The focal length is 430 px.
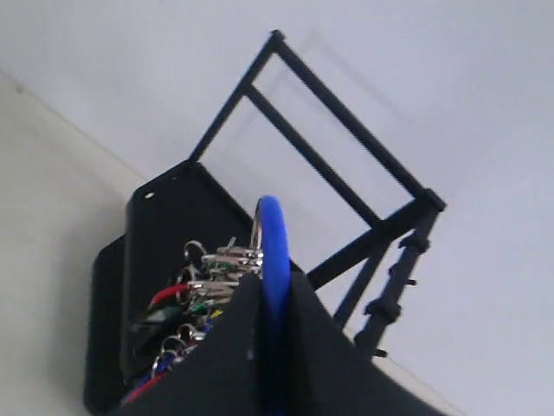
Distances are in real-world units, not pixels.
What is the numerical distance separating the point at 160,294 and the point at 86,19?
0.386m

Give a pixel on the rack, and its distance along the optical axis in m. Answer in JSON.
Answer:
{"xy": [157, 251], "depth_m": 0.459}

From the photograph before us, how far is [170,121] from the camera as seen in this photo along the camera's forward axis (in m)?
0.627

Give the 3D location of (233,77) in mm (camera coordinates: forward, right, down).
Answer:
(546, -54, -144)

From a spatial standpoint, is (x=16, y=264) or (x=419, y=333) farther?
(x=419, y=333)

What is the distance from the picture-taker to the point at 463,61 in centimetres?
43.9

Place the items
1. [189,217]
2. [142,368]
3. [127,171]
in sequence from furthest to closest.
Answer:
1. [127,171]
2. [189,217]
3. [142,368]

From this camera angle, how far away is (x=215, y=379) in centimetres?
6.8

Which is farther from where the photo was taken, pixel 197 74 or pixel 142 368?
pixel 197 74

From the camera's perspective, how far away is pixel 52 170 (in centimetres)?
64.5

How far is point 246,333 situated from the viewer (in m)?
0.085

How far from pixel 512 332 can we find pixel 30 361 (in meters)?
0.656

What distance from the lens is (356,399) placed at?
0.063 metres

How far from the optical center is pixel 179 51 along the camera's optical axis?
0.551m

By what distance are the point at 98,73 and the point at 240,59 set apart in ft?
0.765

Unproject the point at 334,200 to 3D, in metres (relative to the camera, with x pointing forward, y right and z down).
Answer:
(0.617, 0.085, 0.014)

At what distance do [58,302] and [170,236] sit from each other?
7.74 inches

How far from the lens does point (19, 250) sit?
560 millimetres
